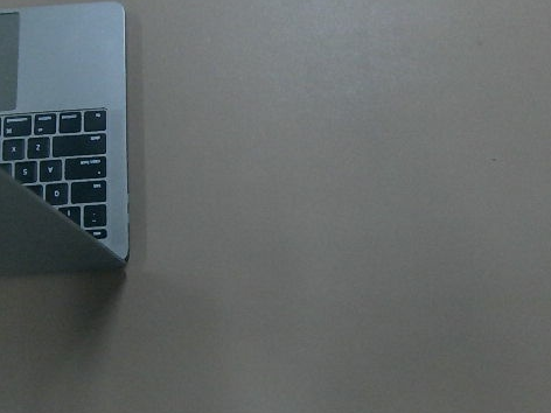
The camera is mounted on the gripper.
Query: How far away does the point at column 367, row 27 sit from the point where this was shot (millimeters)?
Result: 433 mm
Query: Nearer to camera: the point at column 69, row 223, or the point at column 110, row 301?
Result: the point at column 69, row 223
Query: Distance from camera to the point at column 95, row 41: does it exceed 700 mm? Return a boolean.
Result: false
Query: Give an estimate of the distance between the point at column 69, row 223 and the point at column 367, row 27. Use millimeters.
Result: 282 mm
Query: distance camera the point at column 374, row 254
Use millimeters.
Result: 396 mm
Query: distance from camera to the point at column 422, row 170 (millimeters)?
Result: 409 mm
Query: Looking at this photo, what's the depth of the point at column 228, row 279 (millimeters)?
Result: 392 mm
